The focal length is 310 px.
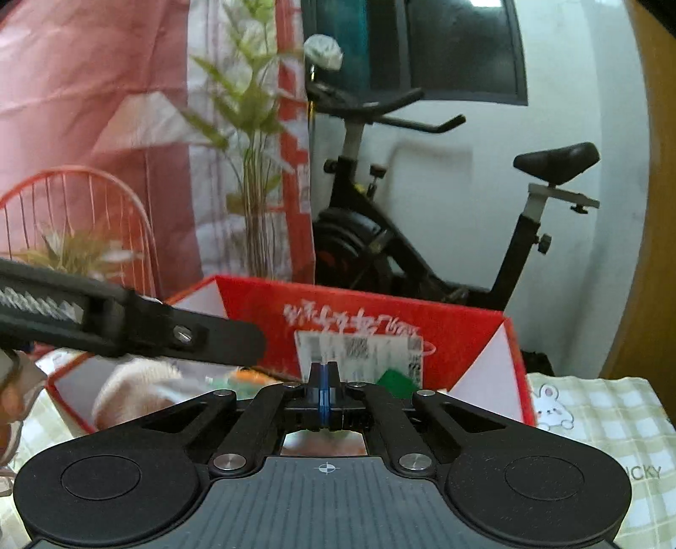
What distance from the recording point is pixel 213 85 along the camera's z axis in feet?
1.95

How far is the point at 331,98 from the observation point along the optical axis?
34.18 inches

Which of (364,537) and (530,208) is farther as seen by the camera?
(530,208)

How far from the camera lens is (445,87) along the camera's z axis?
3.318 ft

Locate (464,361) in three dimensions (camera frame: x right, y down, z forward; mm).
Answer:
(130, 60, 263)

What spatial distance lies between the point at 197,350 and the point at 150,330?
0.90 inches

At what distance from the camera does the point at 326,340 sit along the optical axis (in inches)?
12.31

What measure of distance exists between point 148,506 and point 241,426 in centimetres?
3.4

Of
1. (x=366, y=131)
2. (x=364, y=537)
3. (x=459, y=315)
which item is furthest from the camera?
(x=366, y=131)

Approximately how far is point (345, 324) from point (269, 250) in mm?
626

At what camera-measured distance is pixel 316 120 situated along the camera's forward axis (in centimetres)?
107.0

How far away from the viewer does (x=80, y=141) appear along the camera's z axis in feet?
1.34

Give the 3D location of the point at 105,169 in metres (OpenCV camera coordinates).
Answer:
(-0.425, -0.247, 0.472)

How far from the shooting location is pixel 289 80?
2.468 ft

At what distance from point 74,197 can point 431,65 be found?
1330mm

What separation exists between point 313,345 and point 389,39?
1472 mm

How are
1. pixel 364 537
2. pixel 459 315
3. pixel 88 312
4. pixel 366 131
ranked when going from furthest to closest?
pixel 366 131
pixel 459 315
pixel 88 312
pixel 364 537

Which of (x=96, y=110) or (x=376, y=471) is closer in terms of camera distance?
(x=376, y=471)

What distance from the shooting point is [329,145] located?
3.499 feet

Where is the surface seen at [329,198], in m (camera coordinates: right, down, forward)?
(0.023, -0.342, 1.083)

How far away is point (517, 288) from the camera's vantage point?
0.99 m

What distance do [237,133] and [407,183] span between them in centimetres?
69.8

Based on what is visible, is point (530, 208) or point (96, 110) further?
point (530, 208)
